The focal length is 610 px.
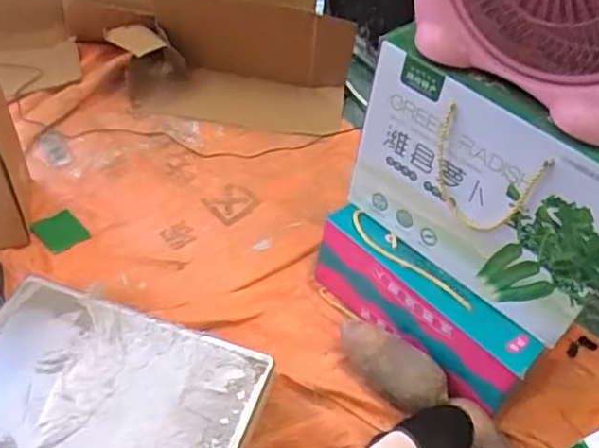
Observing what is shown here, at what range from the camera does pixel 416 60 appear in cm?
69.4

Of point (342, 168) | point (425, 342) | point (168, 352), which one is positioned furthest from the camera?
point (342, 168)

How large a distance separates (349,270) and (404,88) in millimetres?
295

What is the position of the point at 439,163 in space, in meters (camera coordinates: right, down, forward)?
(0.172, -0.074, 0.739)

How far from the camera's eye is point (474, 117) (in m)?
0.667

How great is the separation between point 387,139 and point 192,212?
1.363 ft

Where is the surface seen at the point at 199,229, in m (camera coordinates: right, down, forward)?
(-0.167, 0.009, 1.034)

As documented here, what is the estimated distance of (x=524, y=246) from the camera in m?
0.705

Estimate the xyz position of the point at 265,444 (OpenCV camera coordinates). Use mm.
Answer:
(-43, 282, 783)

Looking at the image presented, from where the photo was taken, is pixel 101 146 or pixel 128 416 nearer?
pixel 128 416

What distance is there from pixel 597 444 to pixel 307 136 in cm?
77.9

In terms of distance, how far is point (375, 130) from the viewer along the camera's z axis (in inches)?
31.12

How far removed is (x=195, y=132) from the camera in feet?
3.912

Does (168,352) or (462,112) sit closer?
(462,112)

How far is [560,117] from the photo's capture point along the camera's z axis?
0.619 m

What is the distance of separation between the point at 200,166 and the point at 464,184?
0.578 m

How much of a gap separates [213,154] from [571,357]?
2.391 feet

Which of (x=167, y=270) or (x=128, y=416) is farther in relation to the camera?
(x=167, y=270)

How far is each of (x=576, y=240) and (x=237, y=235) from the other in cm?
54.4

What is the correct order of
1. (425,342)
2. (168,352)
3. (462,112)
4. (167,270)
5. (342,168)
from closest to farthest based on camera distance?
(462,112) < (168,352) < (425,342) < (167,270) < (342,168)

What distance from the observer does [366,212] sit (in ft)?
2.900

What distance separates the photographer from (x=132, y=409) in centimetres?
69.4

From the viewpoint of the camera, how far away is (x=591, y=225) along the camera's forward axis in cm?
63.3
